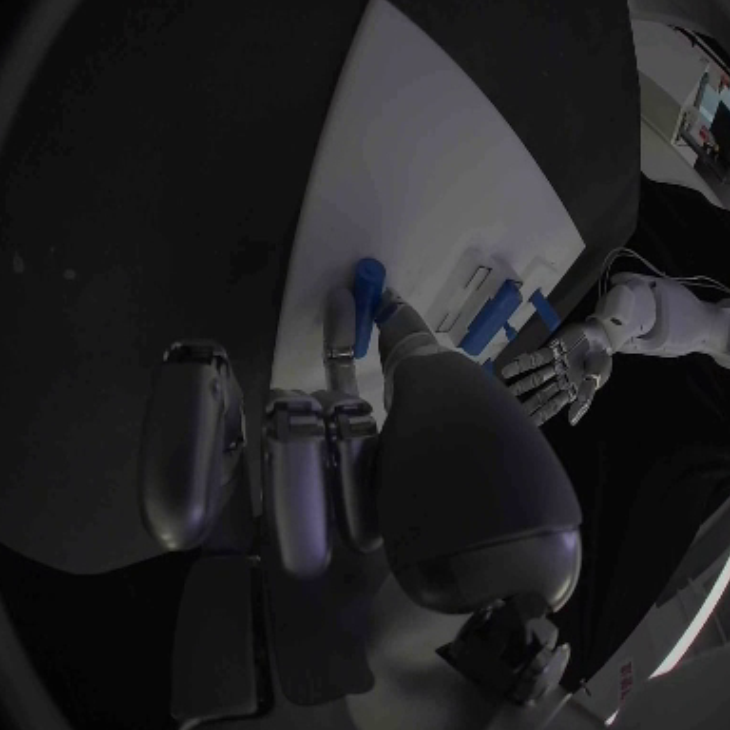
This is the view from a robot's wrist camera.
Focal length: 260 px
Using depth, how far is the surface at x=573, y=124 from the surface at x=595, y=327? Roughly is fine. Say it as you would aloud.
Thirty-four centimetres
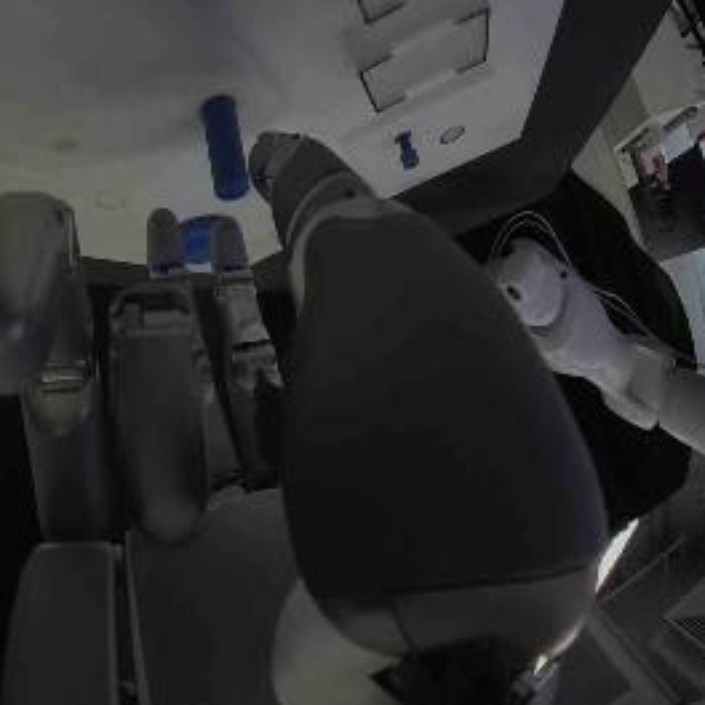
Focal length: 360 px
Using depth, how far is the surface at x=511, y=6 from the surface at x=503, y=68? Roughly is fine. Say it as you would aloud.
Six centimetres
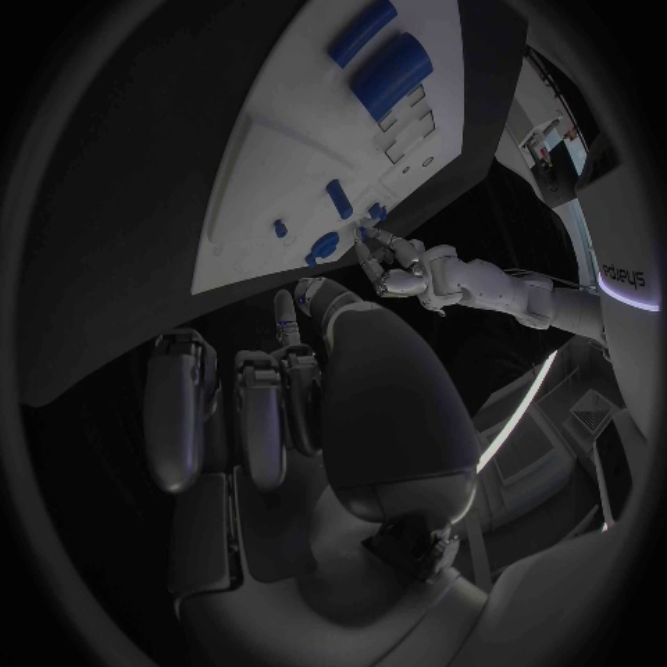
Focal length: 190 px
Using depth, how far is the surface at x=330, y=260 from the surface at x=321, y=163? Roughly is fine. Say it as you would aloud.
Thirty-three centimetres
